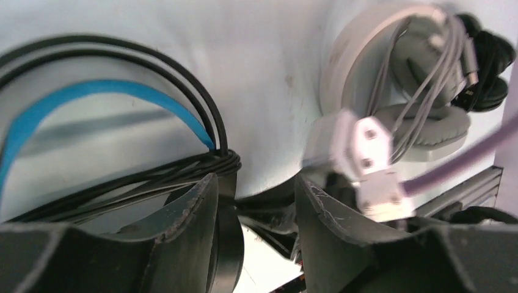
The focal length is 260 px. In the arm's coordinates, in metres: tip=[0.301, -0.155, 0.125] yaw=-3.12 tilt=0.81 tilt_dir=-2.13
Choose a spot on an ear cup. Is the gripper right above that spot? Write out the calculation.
Ear cup: pixel (448, 122)
Spot straight below the gripper: (208, 149)
Error right in the image ≈ 0.271 m
Error up in the image ≈ 0.009 m
Image right, in the arm's axes = (cos(yaw), sin(yaw)) = (cos(-3.12), sin(-3.12)) = (-1.000, -0.022)
Image up, in the arm's axes = (-sin(yaw), cos(yaw)) = (0.022, -1.000)
Move = error right × image right + error up × image up = 0.271 × (-1.000, -0.022) + 0.009 × (0.022, -1.000) = (-0.271, -0.015) m
New position = tip + move = (0.301, -0.155) + (-0.271, -0.015) = (0.030, -0.170) m
Distance to move = √((-0.271)² + (-0.015)²) = 0.271 m
Lined up (within 0.02 m)? 0.271 ≥ 0.02, so no
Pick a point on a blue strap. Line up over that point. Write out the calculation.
Blue strap: pixel (56, 96)
Spot straight below the gripper: (208, 149)
Error right in the image ≈ -0.096 m
Error up in the image ≈ 0.045 m
Image right, in the arm's axes = (cos(yaw), sin(yaw)) = (cos(-3.12), sin(-3.12)) = (-1.000, -0.022)
Image up, in the arm's axes = (-sin(yaw), cos(yaw)) = (0.022, -1.000)
Move = error right × image right + error up × image up = -0.096 × (-1.000, -0.022) + 0.045 × (0.022, -1.000) = (0.097, -0.043) m
New position = tip + move = (0.301, -0.155) + (0.097, -0.043) = (0.398, -0.198) m
Distance to move = √(0.097² + (-0.043)²) = 0.106 m
Lined up to begin with (within 0.02 m)? 0.106 ≥ 0.02, so no
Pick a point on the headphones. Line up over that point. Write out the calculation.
Headphones: pixel (429, 124)
Spot straight below the gripper: (208, 149)
Error right in the image ≈ 0.252 m
Error up in the image ≈ 0.007 m
Image right, in the arm's axes = (cos(yaw), sin(yaw)) = (cos(-3.12), sin(-3.12)) = (-1.000, -0.022)
Image up, in the arm's axes = (-sin(yaw), cos(yaw)) = (0.022, -1.000)
Move = error right × image right + error up × image up = 0.252 × (-1.000, -0.022) + 0.007 × (0.022, -1.000) = (-0.252, -0.013) m
New position = tip + move = (0.301, -0.155) + (-0.252, -0.013) = (0.049, -0.168) m
Distance to move = √((-0.252)² + (-0.013)²) = 0.252 m
Lined up to begin with (within 0.02 m)? 0.252 ≥ 0.02, so no
